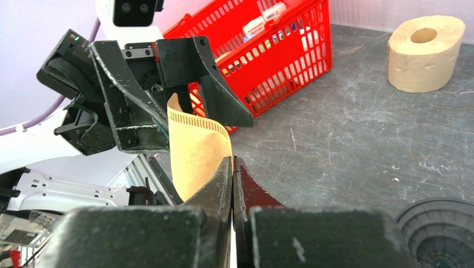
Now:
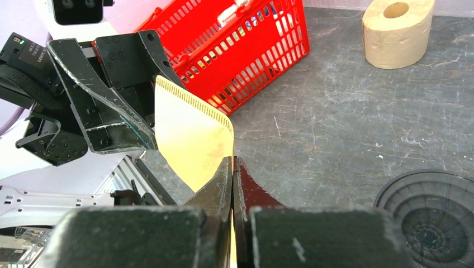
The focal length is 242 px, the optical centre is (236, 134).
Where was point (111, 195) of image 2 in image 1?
[127, 189]
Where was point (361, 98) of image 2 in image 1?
[381, 119]
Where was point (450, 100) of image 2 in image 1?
[472, 129]
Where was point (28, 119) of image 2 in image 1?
[66, 108]
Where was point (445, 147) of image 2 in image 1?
[465, 177]
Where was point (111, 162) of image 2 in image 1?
[127, 158]
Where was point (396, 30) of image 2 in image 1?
[422, 55]
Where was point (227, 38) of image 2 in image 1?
[253, 49]
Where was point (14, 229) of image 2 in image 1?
[29, 213]
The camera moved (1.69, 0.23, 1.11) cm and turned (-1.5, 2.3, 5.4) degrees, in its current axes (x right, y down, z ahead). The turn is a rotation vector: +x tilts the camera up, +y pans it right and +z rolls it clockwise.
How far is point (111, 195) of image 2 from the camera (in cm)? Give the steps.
In image 1: (127, 189)
Lens distortion: small
With the camera's turn undone = (127, 189) rotated by (1.5, -2.3, -5.4) degrees = (121, 194)
Shift in x = 121 - 111 = 10 px
Pixels from centre = 121 - 236 = -115 px
Depth = (focal length * move right - pixels from centre * move ahead) / shift = (242 * 1.69 - (-115) * 1.11) / 10 = (408.98 - (-127.65)) / 10 = 536.63 / 10 = 53.7 cm
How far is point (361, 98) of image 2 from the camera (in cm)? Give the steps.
In image 1: (381, 119)
Lens distortion: small
With the camera's turn undone = (381, 119) rotated by (1.5, -2.3, -5.4) degrees = (366, 100)
Shift in x = 366 - 361 = 5 px, too small to triangulate
Estimated depth: about 52.1 cm
